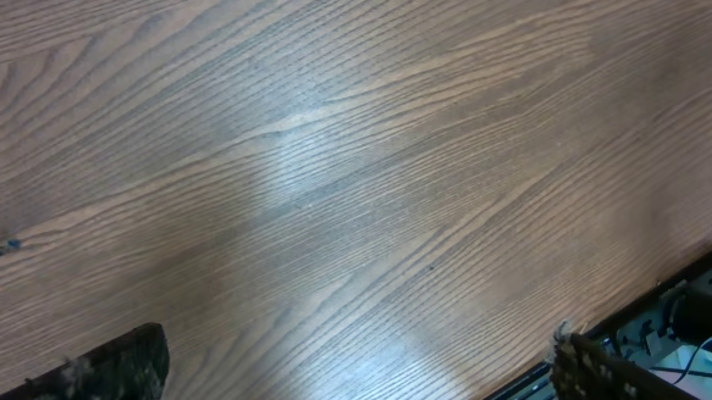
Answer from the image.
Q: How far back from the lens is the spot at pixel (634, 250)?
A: 47.7 cm.
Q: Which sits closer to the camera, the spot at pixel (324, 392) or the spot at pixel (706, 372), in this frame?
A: The spot at pixel (324, 392).
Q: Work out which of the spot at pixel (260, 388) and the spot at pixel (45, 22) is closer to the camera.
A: The spot at pixel (45, 22).
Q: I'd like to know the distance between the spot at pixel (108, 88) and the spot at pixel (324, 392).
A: 34.1 cm.
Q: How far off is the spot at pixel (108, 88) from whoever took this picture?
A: 33.6 cm.
